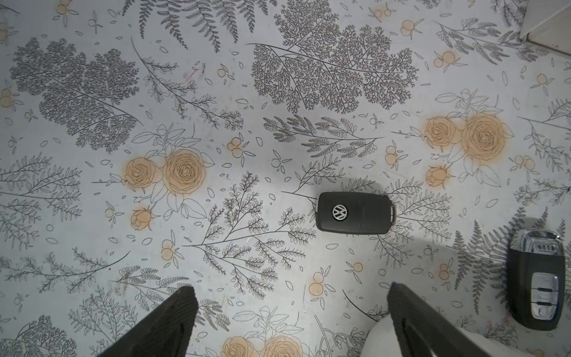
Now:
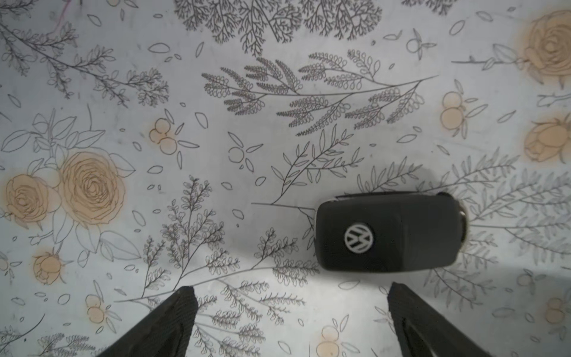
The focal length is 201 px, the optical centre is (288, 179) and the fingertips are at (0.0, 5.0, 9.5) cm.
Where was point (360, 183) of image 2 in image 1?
[342, 187]
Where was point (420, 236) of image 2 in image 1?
[371, 214]
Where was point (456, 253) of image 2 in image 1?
[390, 229]
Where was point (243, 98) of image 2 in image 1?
[284, 133]
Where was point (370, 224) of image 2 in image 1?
[346, 205]
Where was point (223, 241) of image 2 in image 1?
[260, 212]
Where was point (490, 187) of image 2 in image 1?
[409, 197]
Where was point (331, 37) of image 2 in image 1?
[333, 111]
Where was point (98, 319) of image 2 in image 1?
[168, 257]
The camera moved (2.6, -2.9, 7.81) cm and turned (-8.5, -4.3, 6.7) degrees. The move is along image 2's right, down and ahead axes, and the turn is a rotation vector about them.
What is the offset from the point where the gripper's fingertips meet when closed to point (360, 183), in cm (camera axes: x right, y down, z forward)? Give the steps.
In image 1: (342, 187)
Lens distortion: small
With the camera's turn undone = (342, 187) rotated by (8.5, 4.3, -6.7) degrees = (358, 149)
Disparity in y = 149 - 183 = -34 px
Pixels from centre = 149 - 179 = -30 px
Depth = (focal length * move down - pixels from centre * move ahead) / disparity = (201 * (-2.9) - (-30) * 7.81) / (-34) = (-582.9 - (-234.3)) / (-34) = -348.6 / (-34) = 10.3 cm
Right of the camera = (x - centre x) * depth / focal length = (360 - 288) * 10.3 / 201 = 3.7 cm
Down from the camera = (y - centre y) * depth / focal length = (183 - 179) * 10.3 / 201 = 0.2 cm
From the fingertips = (right, down, depth) - fingertips = (3.7, 0.2, 10.3) - (0.0, 5.0, 9.5) = (3.7, -4.8, 0.8) cm
If I closed now, would that point be between the fingertips? no
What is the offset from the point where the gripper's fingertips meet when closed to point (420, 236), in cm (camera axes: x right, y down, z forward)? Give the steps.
In image 1: (371, 214)
Lens distortion: small
With the camera's turn undone = (371, 214) rotated by (8.5, 4.3, -6.7) degrees = (390, 174)
Disparity in y = 174 - 236 = -62 px
Pixels from centre = 174 - 179 = -5 px
Depth = (focal length * move down - pixels from centre * move ahead) / disparity = (201 * (-2.9) - (-5) * 7.81) / (-62) = (-582.9 - (-39.05)) / (-62) = -543.85 / (-62) = 8.8 cm
Right of the camera ~ 5.8 cm
Down from the camera ~ 2.3 cm
From the fingertips = (right, down, depth) - fingertips = (5.8, 2.3, 8.8) - (0.0, 5.0, 9.5) = (5.8, -2.7, -0.7) cm
If I closed now, would that point be between the fingertips? no
